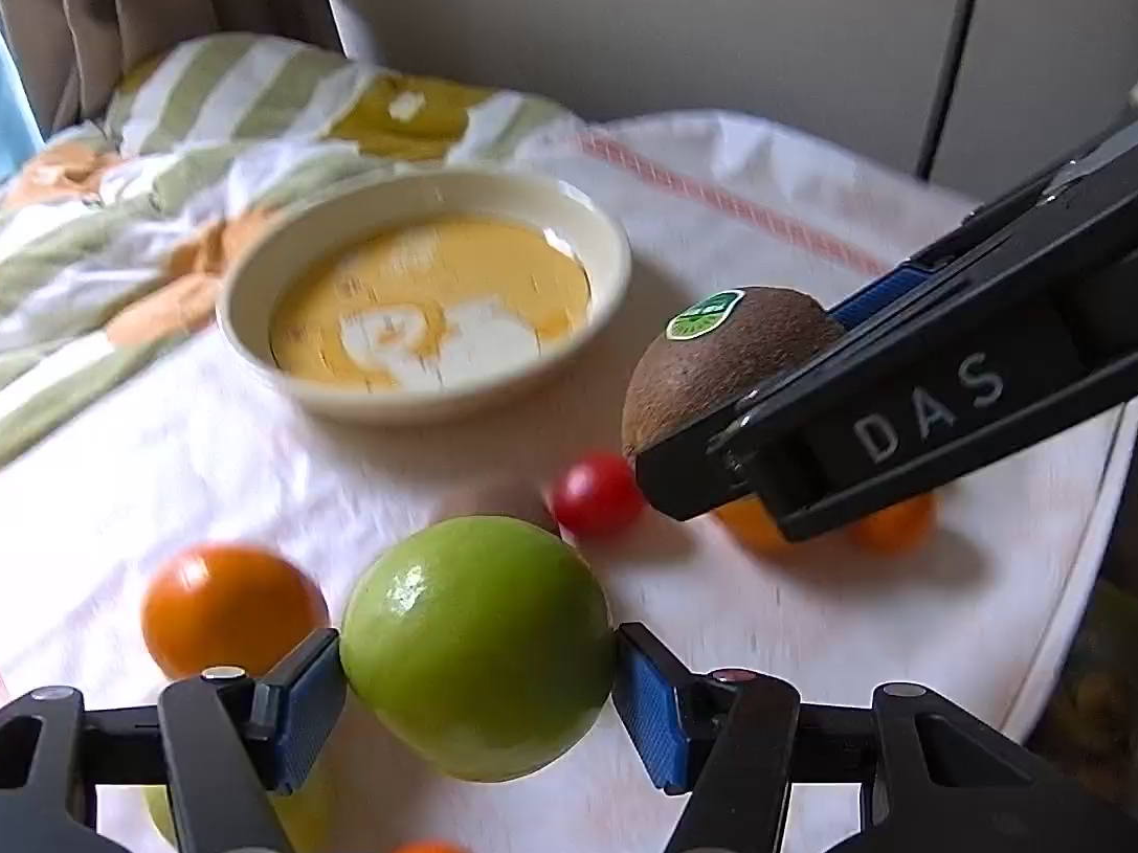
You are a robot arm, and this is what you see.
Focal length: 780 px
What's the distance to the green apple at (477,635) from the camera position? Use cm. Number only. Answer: 12.3
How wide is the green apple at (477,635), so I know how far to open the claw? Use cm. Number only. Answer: 4.7
